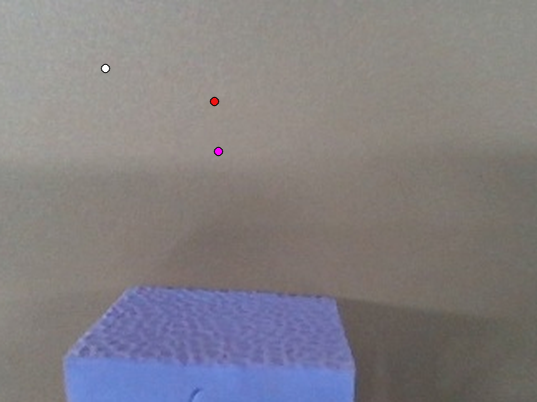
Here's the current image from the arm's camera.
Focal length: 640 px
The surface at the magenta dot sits 6.6 in from the camera.
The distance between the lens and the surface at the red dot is 6.5 in.
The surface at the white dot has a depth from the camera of 6.4 in.
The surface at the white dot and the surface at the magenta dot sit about 1.4 in from each other.
